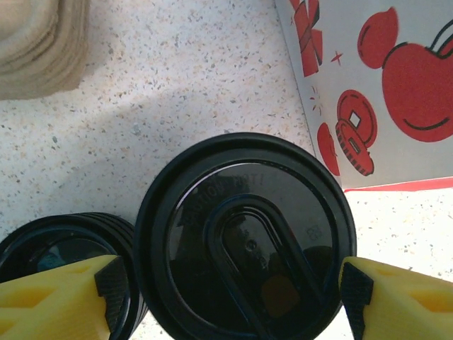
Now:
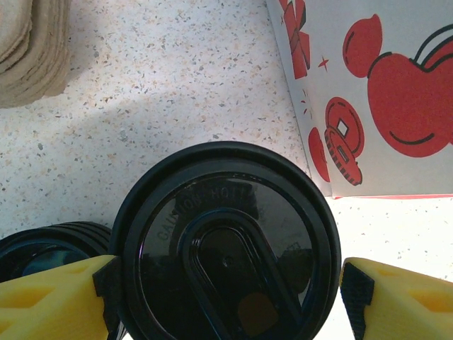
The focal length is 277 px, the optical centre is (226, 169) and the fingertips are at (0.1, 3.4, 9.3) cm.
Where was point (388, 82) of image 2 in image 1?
[404, 71]
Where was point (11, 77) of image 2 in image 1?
[36, 68]
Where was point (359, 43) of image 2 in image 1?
[375, 36]
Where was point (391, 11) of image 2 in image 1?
[408, 3]
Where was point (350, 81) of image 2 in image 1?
[364, 72]
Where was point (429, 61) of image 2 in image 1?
[445, 49]
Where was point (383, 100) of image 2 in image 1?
[397, 88]
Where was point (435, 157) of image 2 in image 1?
[449, 140]
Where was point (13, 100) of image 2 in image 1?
[34, 91]
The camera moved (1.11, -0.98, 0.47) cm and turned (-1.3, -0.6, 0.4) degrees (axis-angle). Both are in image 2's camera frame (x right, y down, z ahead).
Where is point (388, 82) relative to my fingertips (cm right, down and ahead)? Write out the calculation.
Match in image 1: (404, 71)
Lens distortion: small
Without the rotation = (404, 71) rotated by (1.3, 0.6, -0.4) degrees = (409, 62)
Disparity in x = 409 − 388 = 21 px
Pixels from centre = 409 − 226 = 183 px
Depth = (focal length × move right − pixels from centre × move ahead) ÷ disparity = (277 × 1.11 − 183 × 0.47) ÷ 21 = (307.47 − 86.01) ÷ 21 = 221.46 ÷ 21 = 10.5 cm
Right of the camera ≈ 6.3 cm
Down from the camera ≈ -3.3 cm
Offset = (right, down, depth) − fingertips = (6.3, -3.3, 10.5) − (0.1, 3.4, 9.3) = (6.2, -6.7, 1.2) cm
Between the fingers? no
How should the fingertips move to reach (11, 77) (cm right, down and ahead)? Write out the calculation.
Match in image 1: (36, 68)
Lens distortion: small
Without the rotation = (36, 68) rotated by (1.3, 0.6, -0.4) degrees = (38, 63)
Disparity in x = 38 − 11 = 27 px
Pixels from centre = 38 − 226 = -188 px
Depth = (focal length × move right − pixels from centre × move ahead) ÷ disparity = (277 × 1.11 − (-188) × 0.47) ÷ 27 = (307.47 − (-88.36)) ÷ 27 = 395.83 ÷ 27 = 14.7 cm
Right of the camera ≈ -11.6 cm
Down from the camera ≈ -4.9 cm
Offset = (right, down, depth) − fingertips = (-11.6, -4.9, 14.7) − (0.1, 3.4, 9.3) = (-11.7, -8.3, 5.4) cm
Between the fingers? no
